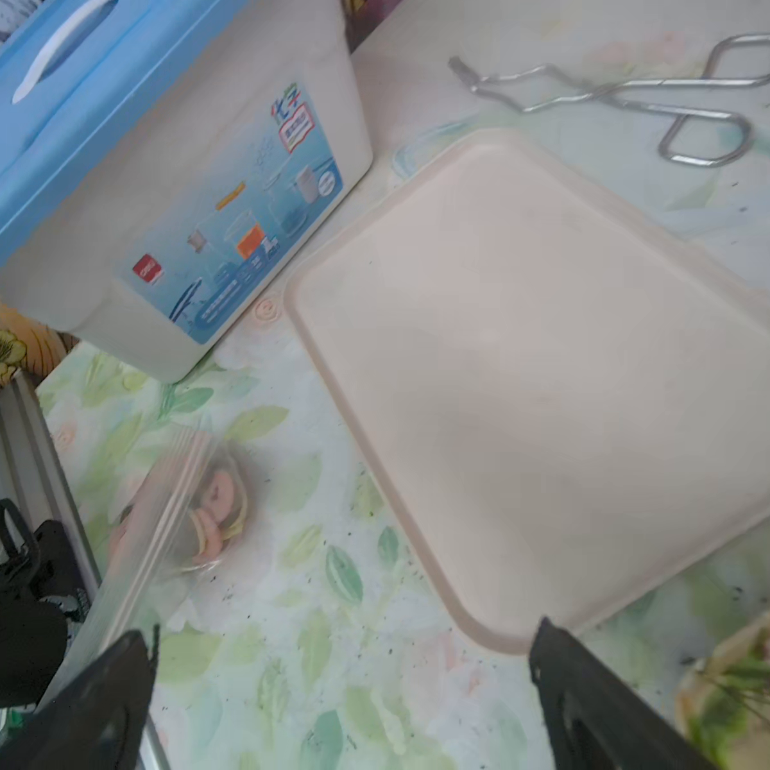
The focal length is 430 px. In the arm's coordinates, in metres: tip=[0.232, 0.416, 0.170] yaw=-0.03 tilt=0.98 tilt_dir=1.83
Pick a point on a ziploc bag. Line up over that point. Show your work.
Ziploc bag: at (187, 509)
Spot straight below the gripper: (465, 641)
Gap right in the image ≈ -0.148 m
Gap up in the image ≈ 0.064 m
Image right, in the arm's axes = (cos(yaw), sin(yaw)) = (cos(-0.03), sin(-0.03)) = (1.000, -0.030)
Image up, in the arm's axes = (-sin(yaw), cos(yaw)) = (0.030, 1.000)
Move = gap right × image right + gap up × image up = -0.148 × (1.000, -0.030) + 0.064 × (0.030, 1.000) = (-0.146, 0.068) m
Target = tip + move = (0.232, 0.416) + (-0.146, 0.068) = (0.086, 0.484) m
Distance to move = √((-0.146)² + 0.068²) = 0.161 m
Lined up before moving (within 0.02 m)? 0.161 ≥ 0.02, so no
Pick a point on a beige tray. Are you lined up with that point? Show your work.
Beige tray: at (589, 407)
Spot straight below the gripper: (465, 641)
Gap right in the image ≈ 0.081 m
Gap up in the image ≈ 0.110 m
Image right, in the arm's axes = (cos(yaw), sin(yaw)) = (cos(-0.03), sin(-0.03)) = (1.000, -0.030)
Image up, in the arm's axes = (-sin(yaw), cos(yaw)) = (0.030, 1.000)
Move = gap right × image right + gap up × image up = 0.081 × (1.000, -0.030) + 0.110 × (0.030, 1.000) = (0.084, 0.108) m
Target = tip + move = (0.232, 0.416) + (0.084, 0.108) = (0.316, 0.524) m
Distance to move = √(0.084² + 0.108²) = 0.137 m
Lined up (within 0.02 m)? 0.137 ≥ 0.02, so no
